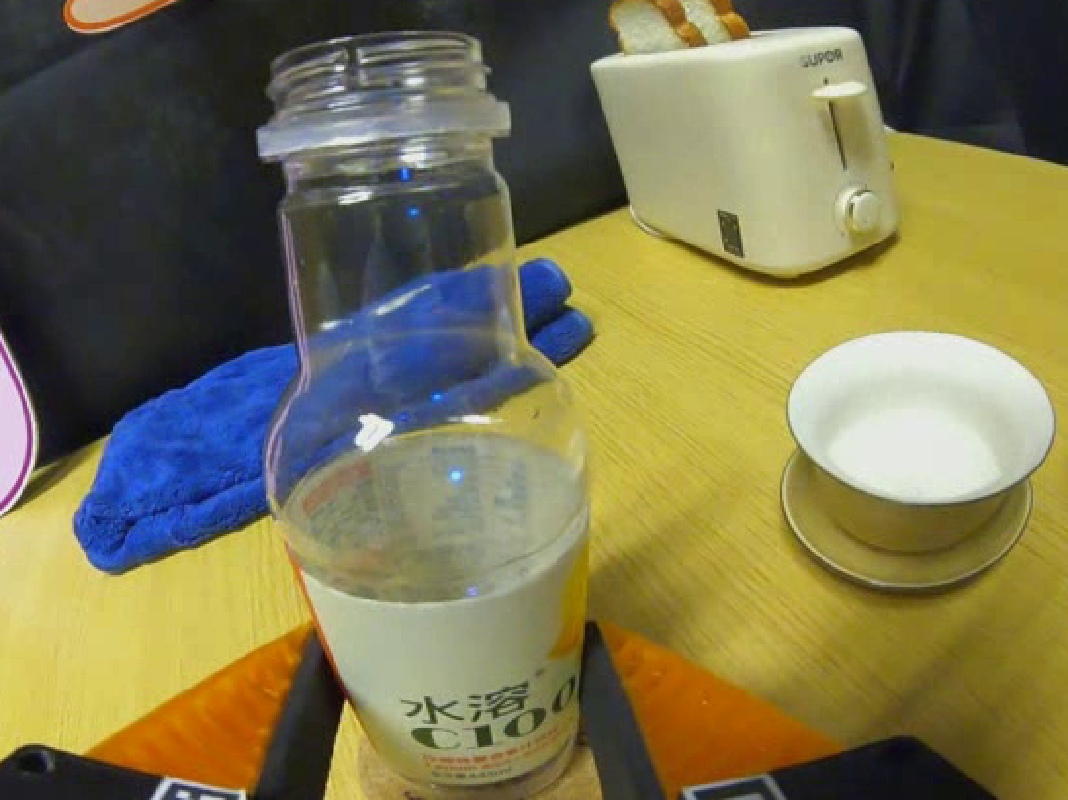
Prompt: dist the white toaster @ (746, 114) to the blue towel @ (180, 466)? [inches] Roughly is fine. Reply in plain English.
Response: Roughly 15in in a straight line.

Prompt: Need depth of the blue towel @ (180, 466) from the camera. [inches] Roughly is fine. Reply in plain English.
Response: It's 12in away.

Prompt: Between the white toaster @ (746, 114) and the bottle @ (425, 443), what's closest to the camera? Reply in plain English.
Response: That's the bottle.

Prompt: What's the minimum gripper opening that fits around the bottle @ (425, 443)? [inches] Roughly is fine. Reply in plain English.
Response: That'd be about 2in.

